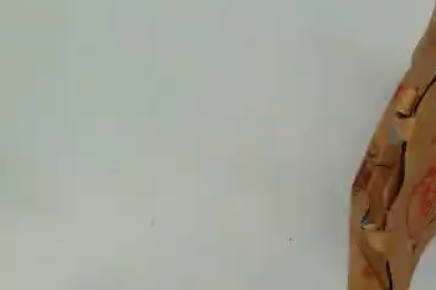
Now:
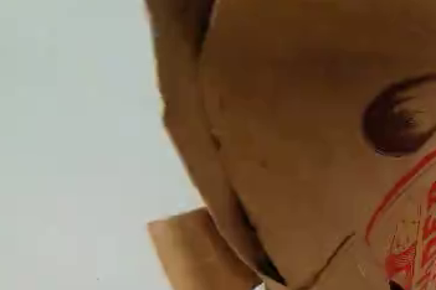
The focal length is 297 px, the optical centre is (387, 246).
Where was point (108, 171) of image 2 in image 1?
[173, 135]
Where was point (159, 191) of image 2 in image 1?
[212, 152]
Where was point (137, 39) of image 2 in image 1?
[209, 33]
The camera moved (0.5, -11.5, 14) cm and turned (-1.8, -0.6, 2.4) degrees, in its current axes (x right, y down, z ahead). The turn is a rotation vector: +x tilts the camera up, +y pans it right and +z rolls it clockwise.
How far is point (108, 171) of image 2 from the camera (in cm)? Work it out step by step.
Same point in image 1: (173, 135)
Lens distortion: too large to triangulate
Depth ≈ 49.4 cm
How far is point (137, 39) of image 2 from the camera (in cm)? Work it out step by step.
Same point in image 1: (209, 33)
Lens distortion: too large to triangulate
Depth ≈ 41.6 cm
